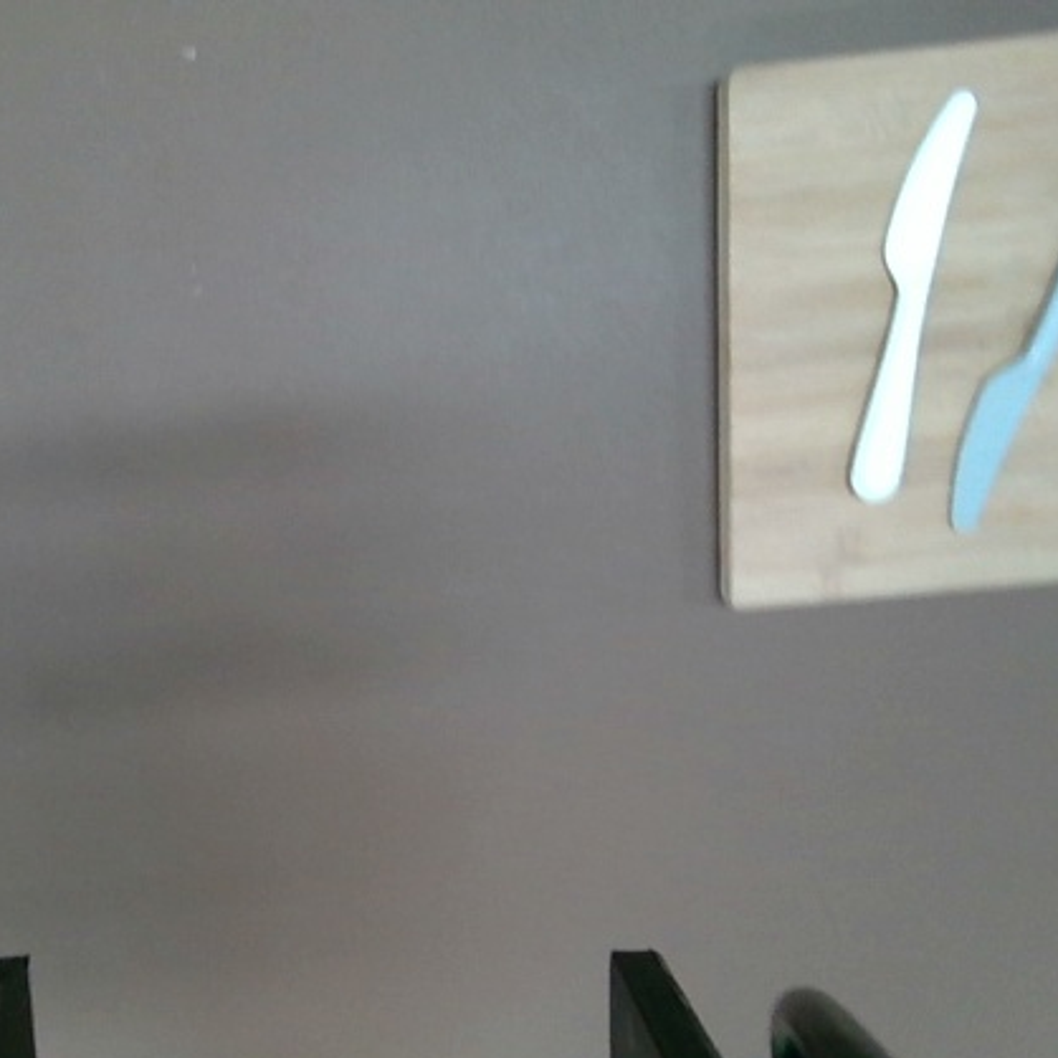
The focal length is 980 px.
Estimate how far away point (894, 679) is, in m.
0.495
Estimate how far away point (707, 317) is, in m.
0.449
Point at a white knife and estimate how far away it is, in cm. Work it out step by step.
Location: (917, 226)
Endpoints: (864, 498), (946, 102)
Span in pixels = √((946 - 864)² + (498 - 102)²) = 404 px
Actual span ≈ 17.2 cm
Distance = focal length × actual span / span in pixels = 980 × 17.2 / 404 = 41.7 cm
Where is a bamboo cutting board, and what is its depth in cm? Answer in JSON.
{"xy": [821, 137], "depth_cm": 42.0}
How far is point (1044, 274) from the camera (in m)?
0.434
